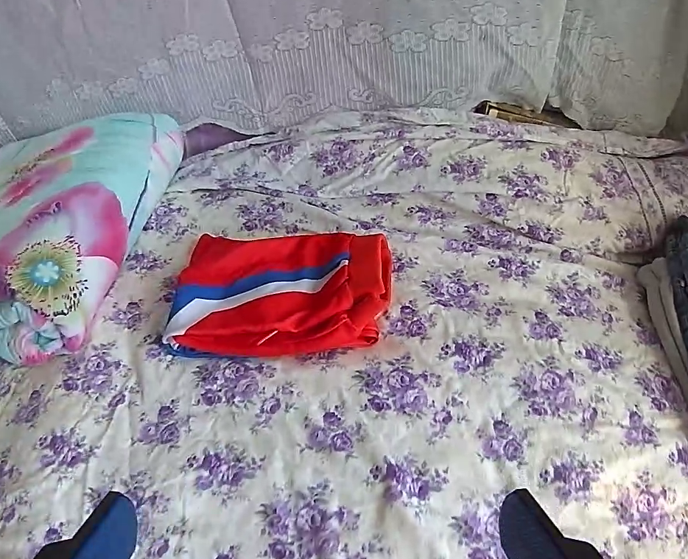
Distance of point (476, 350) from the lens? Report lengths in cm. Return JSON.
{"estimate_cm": 45.6}
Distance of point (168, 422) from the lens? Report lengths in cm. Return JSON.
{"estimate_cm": 39.1}
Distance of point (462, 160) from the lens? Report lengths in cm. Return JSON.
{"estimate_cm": 61.3}
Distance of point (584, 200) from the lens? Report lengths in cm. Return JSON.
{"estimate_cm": 59.1}
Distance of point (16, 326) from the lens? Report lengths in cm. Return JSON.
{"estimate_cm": 41.4}
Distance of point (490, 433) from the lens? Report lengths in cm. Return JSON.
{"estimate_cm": 38.7}
